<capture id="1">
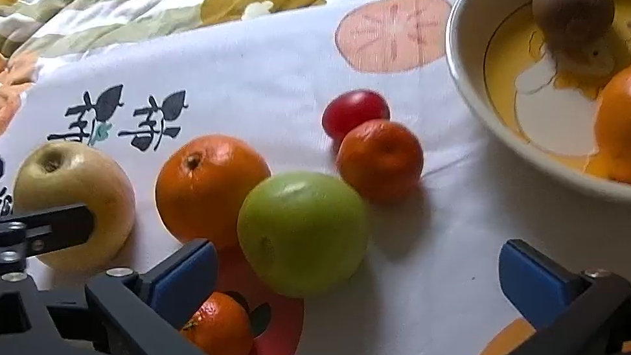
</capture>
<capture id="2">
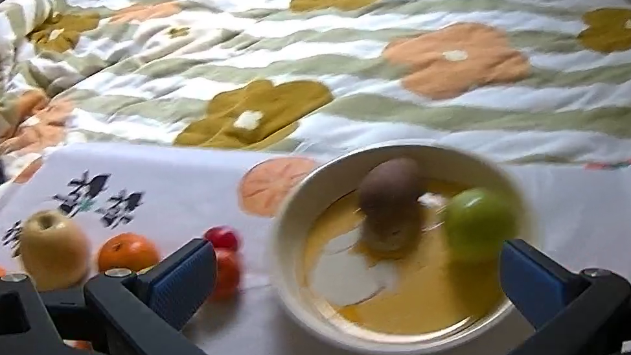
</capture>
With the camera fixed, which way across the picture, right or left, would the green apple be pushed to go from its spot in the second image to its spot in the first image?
Left
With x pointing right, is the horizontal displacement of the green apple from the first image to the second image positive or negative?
Positive
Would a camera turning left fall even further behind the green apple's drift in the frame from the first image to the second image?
Yes
